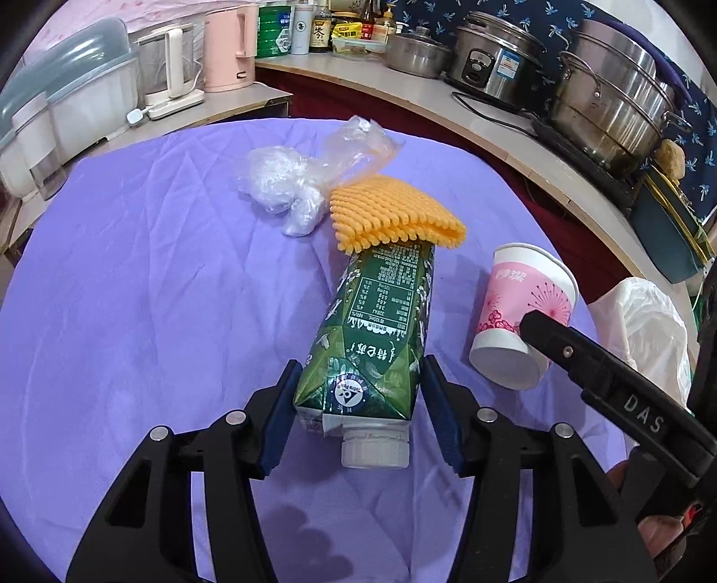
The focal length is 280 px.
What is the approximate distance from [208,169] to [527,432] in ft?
1.010

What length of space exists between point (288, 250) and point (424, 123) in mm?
364

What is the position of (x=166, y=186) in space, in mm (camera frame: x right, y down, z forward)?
(-190, -103, 209)

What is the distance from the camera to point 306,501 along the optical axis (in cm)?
10.8

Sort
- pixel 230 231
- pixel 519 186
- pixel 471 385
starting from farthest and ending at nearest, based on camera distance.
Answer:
pixel 519 186 → pixel 230 231 → pixel 471 385

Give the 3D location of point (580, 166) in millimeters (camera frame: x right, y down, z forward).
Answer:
(458, -260, 390)

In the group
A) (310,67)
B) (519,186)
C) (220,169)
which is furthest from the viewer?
(310,67)

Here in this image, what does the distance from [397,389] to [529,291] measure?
0.112m

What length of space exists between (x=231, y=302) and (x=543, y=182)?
1.358ft

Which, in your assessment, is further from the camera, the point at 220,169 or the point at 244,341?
the point at 220,169

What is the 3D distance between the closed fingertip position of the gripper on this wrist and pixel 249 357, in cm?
6.5

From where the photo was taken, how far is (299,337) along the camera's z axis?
6.28 inches

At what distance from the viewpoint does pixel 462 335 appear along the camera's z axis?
0.582 ft

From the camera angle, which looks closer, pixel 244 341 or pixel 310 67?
pixel 244 341

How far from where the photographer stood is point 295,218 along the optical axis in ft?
0.624

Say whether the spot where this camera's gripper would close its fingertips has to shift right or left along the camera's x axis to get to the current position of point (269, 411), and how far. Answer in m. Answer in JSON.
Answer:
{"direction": "left", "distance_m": 0.029}

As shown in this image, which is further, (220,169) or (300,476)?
(220,169)

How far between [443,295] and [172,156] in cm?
31.8

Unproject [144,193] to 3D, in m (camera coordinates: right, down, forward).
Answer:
(-0.215, -0.097, 0.200)

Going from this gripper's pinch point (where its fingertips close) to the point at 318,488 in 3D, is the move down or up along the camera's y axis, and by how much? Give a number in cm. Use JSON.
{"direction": "down", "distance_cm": 6.6}

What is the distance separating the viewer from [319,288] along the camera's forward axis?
0.180 meters

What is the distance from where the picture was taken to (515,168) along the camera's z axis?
332 mm

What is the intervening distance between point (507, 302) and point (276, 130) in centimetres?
29.7

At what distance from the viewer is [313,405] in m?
0.094

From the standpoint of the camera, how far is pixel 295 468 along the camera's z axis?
0.117m

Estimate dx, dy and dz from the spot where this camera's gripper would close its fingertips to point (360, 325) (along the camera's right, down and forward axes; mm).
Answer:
(1, -21, -20)

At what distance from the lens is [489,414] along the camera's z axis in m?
0.074
